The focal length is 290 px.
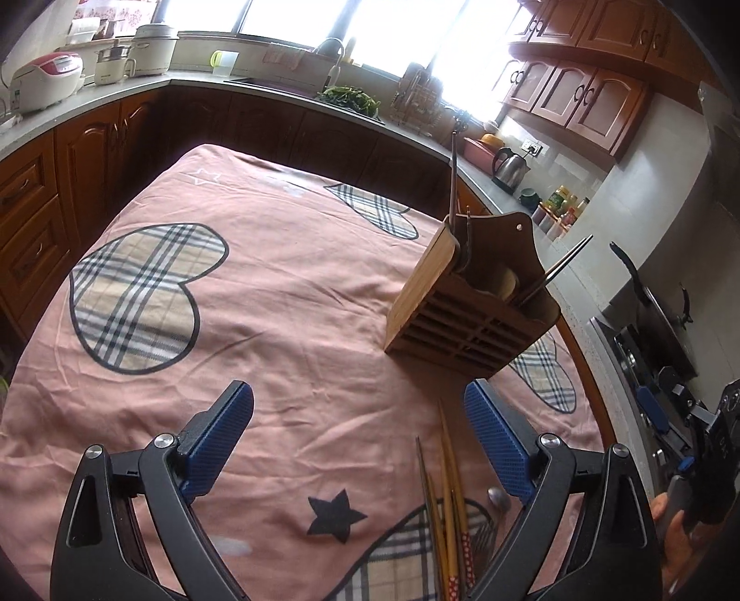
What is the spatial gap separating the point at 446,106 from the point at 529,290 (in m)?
1.610

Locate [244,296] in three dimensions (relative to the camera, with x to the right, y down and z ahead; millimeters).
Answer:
(-111, -7, 269)

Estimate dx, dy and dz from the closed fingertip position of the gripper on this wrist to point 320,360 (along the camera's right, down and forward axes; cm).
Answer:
(-3.2, 1.8, 12.6)

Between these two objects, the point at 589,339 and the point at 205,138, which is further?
the point at 205,138

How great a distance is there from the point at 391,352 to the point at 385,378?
1.45 inches

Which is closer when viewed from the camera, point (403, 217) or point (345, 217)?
point (345, 217)

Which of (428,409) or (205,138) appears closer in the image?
(428,409)

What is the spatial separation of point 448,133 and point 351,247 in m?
1.538

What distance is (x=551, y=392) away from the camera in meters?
0.363

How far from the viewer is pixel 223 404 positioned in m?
0.089

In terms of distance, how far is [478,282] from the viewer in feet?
0.930

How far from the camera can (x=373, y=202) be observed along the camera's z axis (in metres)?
0.550

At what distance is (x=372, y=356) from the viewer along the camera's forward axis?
0.940 ft

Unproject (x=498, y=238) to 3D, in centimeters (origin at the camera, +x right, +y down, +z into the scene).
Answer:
(14.6, -6.7, 26.1)

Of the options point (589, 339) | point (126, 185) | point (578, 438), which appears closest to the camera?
point (578, 438)

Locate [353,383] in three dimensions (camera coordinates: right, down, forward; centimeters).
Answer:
(-0.2, 7.4, 25.6)

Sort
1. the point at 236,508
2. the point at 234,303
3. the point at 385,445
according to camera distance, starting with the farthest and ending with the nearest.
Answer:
the point at 234,303 > the point at 385,445 > the point at 236,508

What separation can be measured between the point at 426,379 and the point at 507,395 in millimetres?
136

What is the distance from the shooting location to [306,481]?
6.98 inches

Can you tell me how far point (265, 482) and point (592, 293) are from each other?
1032mm

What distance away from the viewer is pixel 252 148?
113.3 centimetres

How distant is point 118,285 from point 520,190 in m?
1.729

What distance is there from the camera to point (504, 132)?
1598 mm

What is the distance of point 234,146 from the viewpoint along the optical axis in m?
1.114

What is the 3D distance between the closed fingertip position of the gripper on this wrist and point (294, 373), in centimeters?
12.2

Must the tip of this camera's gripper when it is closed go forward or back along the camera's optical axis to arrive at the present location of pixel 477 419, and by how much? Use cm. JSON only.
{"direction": "back", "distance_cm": 3.0}

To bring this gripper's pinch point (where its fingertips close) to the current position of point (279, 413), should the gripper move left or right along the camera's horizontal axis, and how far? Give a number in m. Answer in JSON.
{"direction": "left", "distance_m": 0.060}
